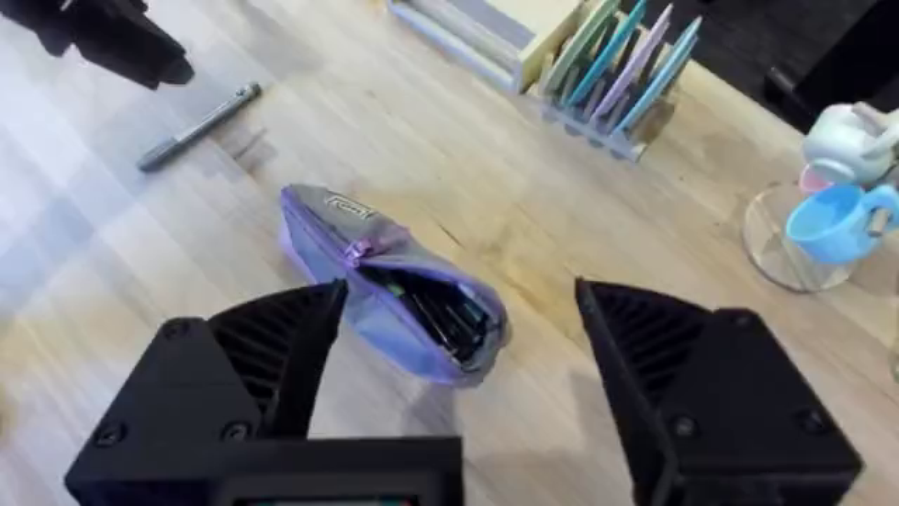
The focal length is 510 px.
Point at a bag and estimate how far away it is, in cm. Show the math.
Pixel: (344, 241)
Opposite edges: (284, 215), (493, 360)
Size in pixels = √((493 − 284)² + (360 − 215)²) = 254 px
Real size ≈ 21.0 cm
Depth = focal length × real size ÷ size in pixels = 510 × 21.0 ÷ 254 = 42.2 cm
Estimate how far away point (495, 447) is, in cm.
41.9
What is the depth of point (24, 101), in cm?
53.7
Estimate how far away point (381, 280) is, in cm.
38.1
